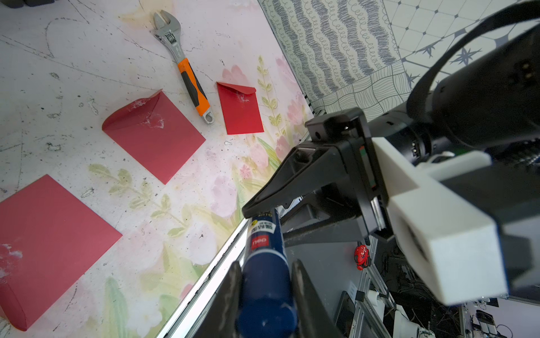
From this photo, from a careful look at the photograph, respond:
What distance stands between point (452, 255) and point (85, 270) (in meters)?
0.35

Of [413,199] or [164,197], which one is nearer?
[413,199]

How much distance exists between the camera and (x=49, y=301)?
21.2 centimetres

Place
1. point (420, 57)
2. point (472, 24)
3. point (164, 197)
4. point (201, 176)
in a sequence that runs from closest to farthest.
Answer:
1. point (164, 197)
2. point (201, 176)
3. point (472, 24)
4. point (420, 57)

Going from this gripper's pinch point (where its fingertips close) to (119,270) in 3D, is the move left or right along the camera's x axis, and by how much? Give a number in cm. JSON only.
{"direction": "left", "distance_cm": 19.9}

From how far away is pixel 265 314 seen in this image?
2.59 inches

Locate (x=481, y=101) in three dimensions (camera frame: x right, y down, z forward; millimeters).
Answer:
(135, -37, 119)

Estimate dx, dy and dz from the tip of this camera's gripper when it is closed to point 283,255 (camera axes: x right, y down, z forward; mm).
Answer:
(9, -6, 3)

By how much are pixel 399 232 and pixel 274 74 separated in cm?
53.8

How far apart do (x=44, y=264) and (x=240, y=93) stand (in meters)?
0.40

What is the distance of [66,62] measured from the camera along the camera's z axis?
25.2cm

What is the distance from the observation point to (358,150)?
13.0 centimetres

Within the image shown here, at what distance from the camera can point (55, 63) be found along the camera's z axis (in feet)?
0.80

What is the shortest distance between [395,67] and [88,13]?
0.68 m

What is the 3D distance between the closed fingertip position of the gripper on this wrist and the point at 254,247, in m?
0.01

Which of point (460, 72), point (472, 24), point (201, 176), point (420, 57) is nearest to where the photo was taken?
point (460, 72)

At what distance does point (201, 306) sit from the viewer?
0.32 meters

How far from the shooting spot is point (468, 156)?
3.33 inches

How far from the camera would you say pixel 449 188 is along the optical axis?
3.02 inches

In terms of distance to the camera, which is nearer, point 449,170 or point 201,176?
point 449,170

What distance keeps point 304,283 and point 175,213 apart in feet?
0.96

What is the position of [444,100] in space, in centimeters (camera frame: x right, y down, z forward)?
(13.2, -4.4, 14.0)

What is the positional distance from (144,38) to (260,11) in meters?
0.37

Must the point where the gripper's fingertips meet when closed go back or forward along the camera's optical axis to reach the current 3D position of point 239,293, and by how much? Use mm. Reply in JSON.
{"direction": "back", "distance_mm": 21}

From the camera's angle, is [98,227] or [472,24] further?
[472,24]

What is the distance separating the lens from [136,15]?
1.052 ft

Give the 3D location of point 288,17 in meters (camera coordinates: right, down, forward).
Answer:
(0.071, -0.447, 0.615)
